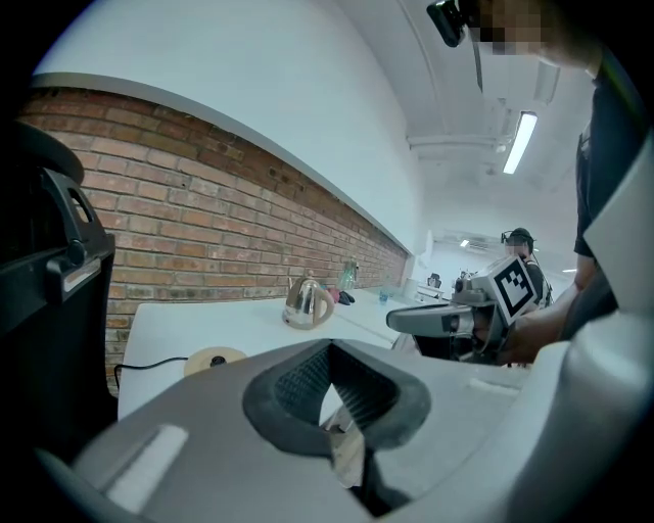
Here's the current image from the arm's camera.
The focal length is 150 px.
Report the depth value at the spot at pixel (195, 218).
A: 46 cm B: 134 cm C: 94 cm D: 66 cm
A
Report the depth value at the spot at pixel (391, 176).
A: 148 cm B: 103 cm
A
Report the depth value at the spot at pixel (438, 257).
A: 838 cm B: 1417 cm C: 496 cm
C
